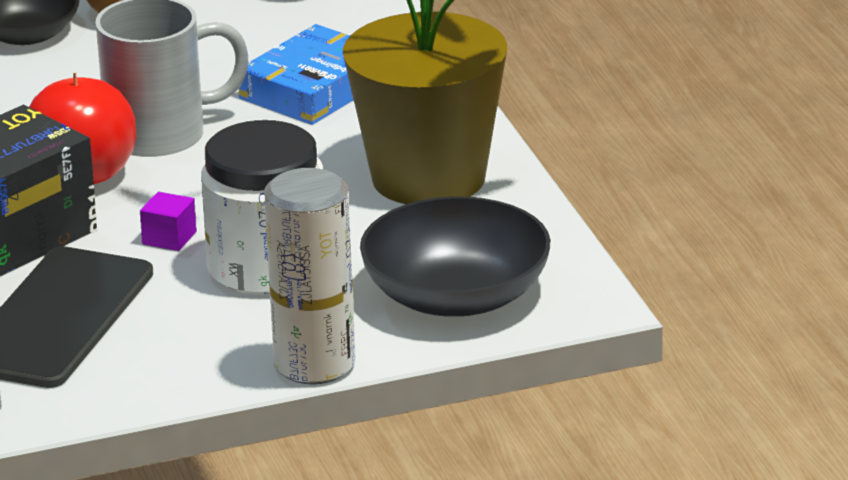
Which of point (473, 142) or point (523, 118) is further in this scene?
point (523, 118)

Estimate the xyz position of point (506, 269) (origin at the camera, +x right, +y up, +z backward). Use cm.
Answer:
(5.5, -2.0, -257.9)

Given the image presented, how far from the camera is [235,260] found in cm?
255.6

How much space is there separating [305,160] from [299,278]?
131 mm

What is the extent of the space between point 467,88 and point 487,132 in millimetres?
55

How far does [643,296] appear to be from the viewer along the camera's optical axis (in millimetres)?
3922

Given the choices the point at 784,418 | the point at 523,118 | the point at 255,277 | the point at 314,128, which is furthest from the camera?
the point at 523,118

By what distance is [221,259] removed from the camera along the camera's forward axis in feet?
8.412

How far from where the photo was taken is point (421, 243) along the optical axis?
2.597 m

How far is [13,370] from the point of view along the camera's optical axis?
2483 mm

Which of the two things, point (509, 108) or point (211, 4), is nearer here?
point (211, 4)

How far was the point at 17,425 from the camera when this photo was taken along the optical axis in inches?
96.11

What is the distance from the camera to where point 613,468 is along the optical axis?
3.651 metres

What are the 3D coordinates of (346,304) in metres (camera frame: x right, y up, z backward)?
(-0.049, -0.041, -2.454)

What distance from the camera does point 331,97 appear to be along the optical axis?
9.130ft

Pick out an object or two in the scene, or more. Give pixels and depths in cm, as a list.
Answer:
- box (301, 76): 278.6 cm
- cube (168, 221): 261.4 cm

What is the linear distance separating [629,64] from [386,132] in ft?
5.734

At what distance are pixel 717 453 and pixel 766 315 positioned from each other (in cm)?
25.8
